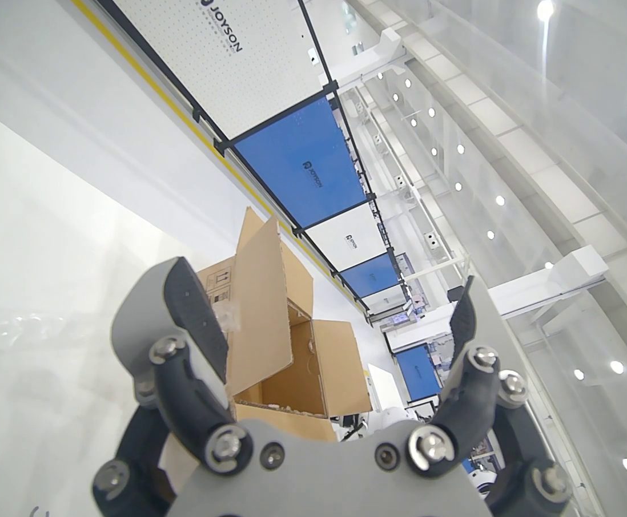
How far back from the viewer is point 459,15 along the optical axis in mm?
5128

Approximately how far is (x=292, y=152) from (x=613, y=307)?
614.6 cm

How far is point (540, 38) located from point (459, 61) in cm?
205.7

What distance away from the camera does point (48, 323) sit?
0.327 m

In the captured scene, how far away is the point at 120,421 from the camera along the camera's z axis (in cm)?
35.4

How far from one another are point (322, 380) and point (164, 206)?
1448 mm

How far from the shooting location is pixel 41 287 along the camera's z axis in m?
0.336

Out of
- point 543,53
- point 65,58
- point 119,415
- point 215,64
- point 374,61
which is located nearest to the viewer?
point 119,415

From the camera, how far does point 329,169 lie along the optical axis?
115.24 inches

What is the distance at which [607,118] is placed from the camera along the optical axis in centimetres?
341.8

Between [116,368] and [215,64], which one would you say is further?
[215,64]

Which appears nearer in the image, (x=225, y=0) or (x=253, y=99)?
(x=225, y=0)

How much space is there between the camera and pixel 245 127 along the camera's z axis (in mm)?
2405

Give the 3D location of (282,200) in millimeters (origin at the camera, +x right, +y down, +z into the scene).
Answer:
(-353, -677, 3195)

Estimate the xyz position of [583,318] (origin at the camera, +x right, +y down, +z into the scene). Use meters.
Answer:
(5.492, 1.229, 4.943)

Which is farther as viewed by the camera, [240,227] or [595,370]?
[595,370]

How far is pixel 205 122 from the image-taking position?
2.459m

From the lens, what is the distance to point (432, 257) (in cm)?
682.6

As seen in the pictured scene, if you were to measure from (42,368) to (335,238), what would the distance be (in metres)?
3.755

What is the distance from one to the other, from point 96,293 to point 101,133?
1.400 m

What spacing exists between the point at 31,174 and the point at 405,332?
6490 mm

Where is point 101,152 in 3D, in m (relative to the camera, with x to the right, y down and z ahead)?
(-1.022, -0.513, 1.335)

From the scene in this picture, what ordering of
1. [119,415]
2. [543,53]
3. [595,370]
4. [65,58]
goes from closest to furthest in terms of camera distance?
[119,415] < [65,58] < [543,53] < [595,370]
